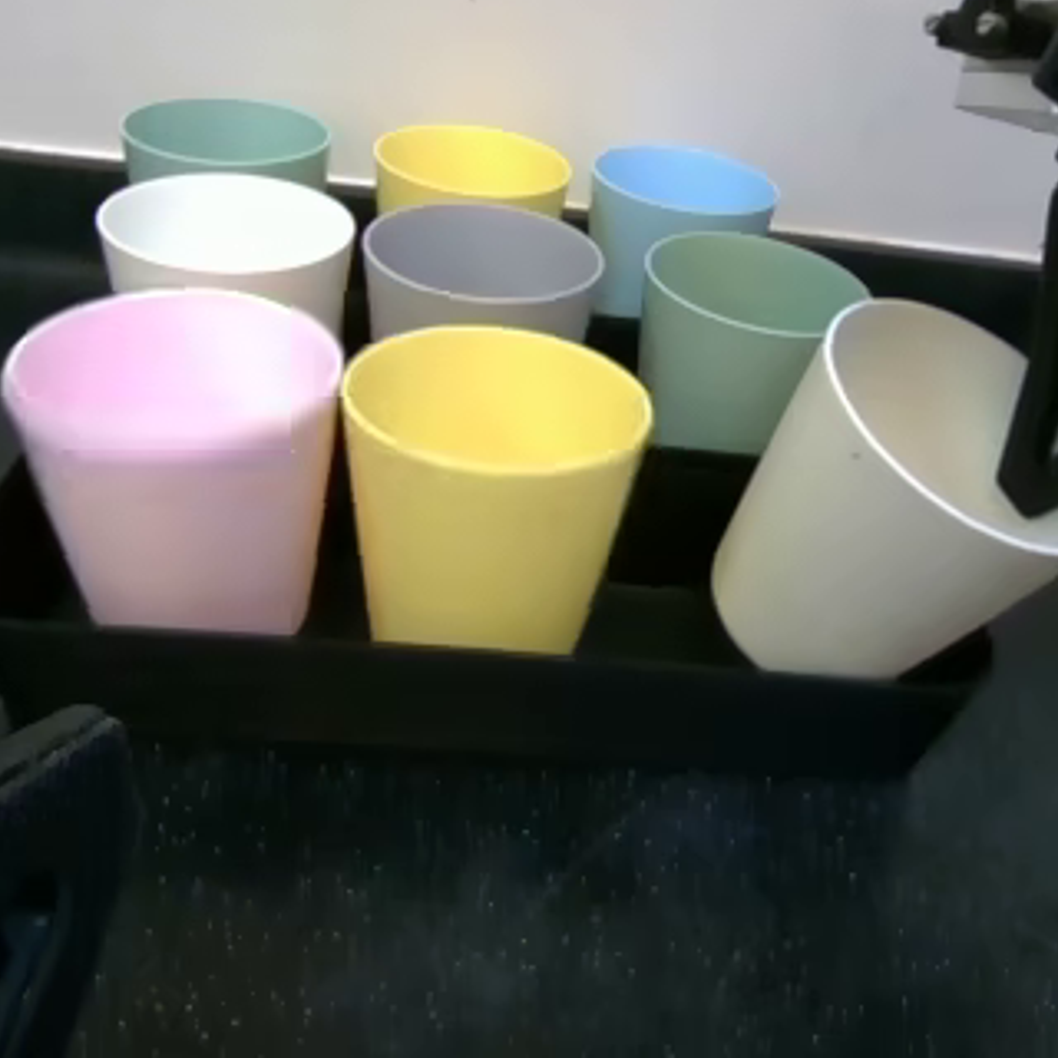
Input: Spin the picture a full turn in its own plane. Which side of the white cup at pixel x=884, y=550 is the yellow cup at pixel x=494, y=414 on then, right or left?
Output: left
Input: Which side edge, left or right, would the white cup at pixel x=884, y=550 leave the frame through if it took the longest horizontal path out?
Output: left
Input: Measured horizontally, which side edge of the photo is a longer distance from the pink cup at pixel x=163, y=385: left or right?
Output: right
Input: Sliding the yellow cup at pixel x=494, y=414 away from the pink cup at pixel x=163, y=385? Push it right or left, as the camera sees it?
Output: right
